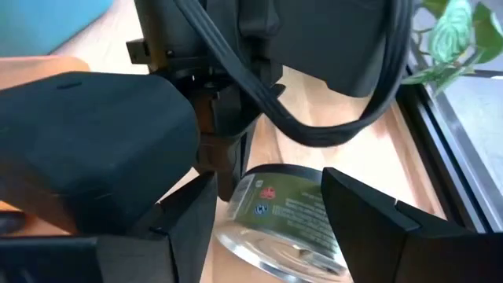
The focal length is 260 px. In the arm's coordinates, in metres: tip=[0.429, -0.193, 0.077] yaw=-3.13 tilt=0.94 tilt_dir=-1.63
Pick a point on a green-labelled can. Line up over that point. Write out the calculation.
Green-labelled can: pixel (286, 216)
Spot straight below the gripper: (269, 198)
Offset right in the picture ≈ 0.007 m
Offset up in the picture ≈ -0.009 m
Picture right, in the arm's axes = (cos(yaw), sin(yaw)) = (cos(-3.13), sin(-3.13)) = (-1.000, -0.012)
Picture up, in the arm's axes = (-sin(yaw), cos(yaw)) = (0.012, -1.000)
Move = offset right × picture right + offset up × picture up = 0.007 × (-1.000, -0.012) + (-0.009) × (0.012, -1.000) = (-0.007, 0.009) m
Goal = tip + move = (0.429, -0.193) + (-0.007, 0.009) = (0.422, -0.184) m
Distance to move = √((-0.007)² + 0.009²) = 0.011 m
Lined up before the move (within 0.02 m)? 0.011 < 0.02, so yes
